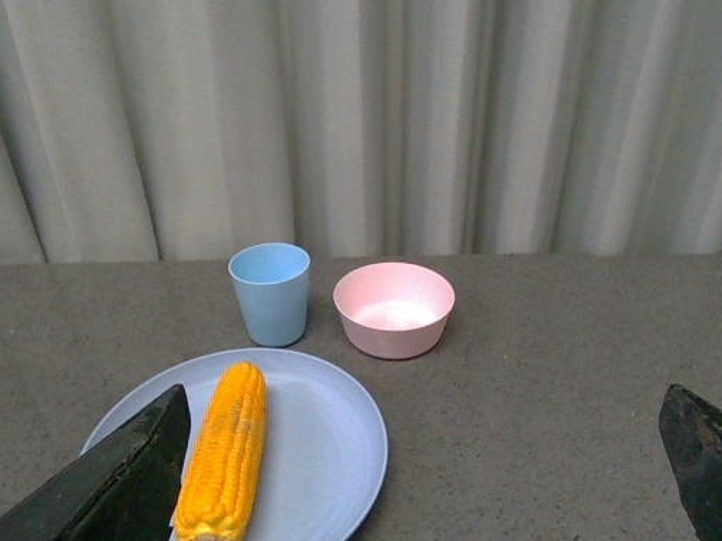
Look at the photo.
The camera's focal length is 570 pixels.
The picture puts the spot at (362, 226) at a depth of 71 cm.
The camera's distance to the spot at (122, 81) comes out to 62 cm.
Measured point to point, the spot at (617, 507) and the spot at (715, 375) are 20 cm apart.
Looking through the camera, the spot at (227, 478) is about 37 cm away.
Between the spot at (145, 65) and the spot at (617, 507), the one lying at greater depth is the spot at (145, 65).
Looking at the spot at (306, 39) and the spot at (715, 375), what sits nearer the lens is the spot at (715, 375).
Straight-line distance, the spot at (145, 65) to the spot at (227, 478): 46 cm.
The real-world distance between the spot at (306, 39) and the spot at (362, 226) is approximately 23 cm.
